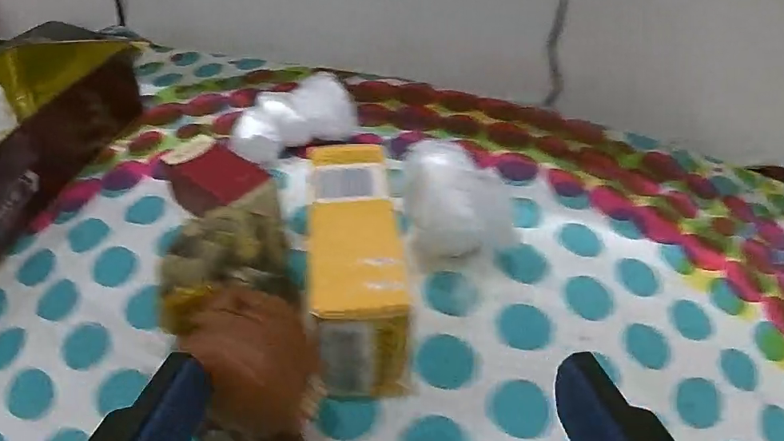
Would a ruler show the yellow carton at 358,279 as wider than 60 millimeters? No
